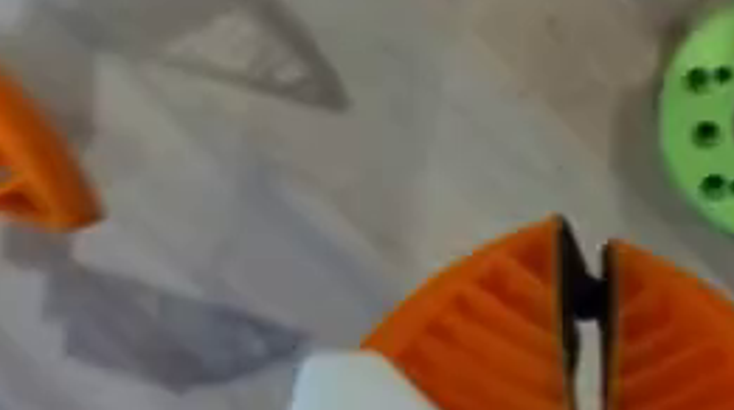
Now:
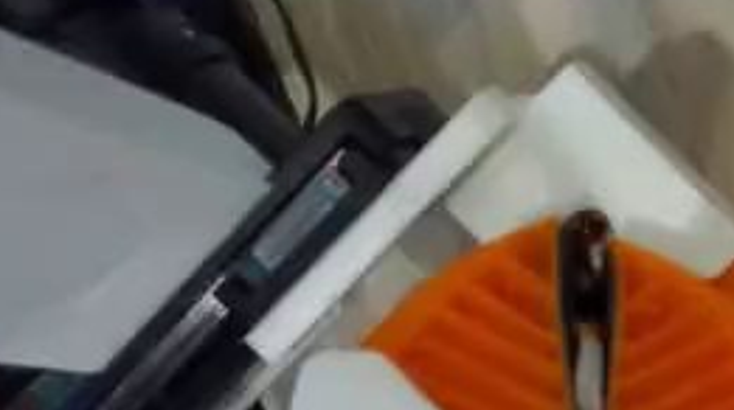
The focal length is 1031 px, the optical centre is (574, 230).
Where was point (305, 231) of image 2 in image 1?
out of view
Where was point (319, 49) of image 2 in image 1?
out of view
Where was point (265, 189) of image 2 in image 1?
out of view
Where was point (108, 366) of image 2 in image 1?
out of view
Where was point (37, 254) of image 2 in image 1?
out of view
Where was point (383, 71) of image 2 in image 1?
out of view
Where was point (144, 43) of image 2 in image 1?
out of view
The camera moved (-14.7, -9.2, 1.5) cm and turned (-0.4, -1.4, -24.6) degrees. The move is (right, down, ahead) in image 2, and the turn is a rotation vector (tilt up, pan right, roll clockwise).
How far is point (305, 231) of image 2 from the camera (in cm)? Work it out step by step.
Match in image 1: out of view, so can't triangulate
Estimated depth: about 20.4 cm
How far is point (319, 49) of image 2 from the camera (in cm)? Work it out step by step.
Match in image 1: out of view, so can't triangulate
Estimated depth: about 40.3 cm
